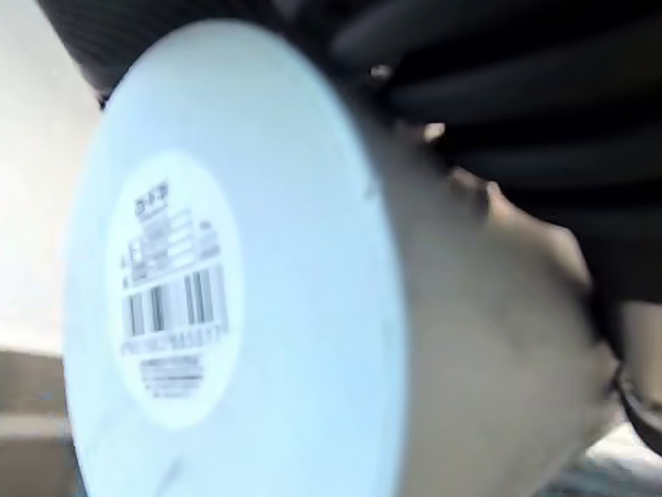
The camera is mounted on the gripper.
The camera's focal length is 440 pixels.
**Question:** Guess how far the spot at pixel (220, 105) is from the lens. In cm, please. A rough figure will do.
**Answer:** It's 6 centimeters away.

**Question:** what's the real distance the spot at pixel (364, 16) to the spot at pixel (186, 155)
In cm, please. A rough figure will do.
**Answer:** Roughly 3 centimeters in a straight line.

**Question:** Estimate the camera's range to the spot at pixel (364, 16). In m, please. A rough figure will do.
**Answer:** About 0.05 meters.

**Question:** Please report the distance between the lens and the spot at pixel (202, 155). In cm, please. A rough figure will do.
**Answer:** 6 centimeters.

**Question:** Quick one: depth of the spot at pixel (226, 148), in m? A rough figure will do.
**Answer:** The depth is 0.06 meters.

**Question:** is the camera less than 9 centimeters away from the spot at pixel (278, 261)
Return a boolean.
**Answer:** true

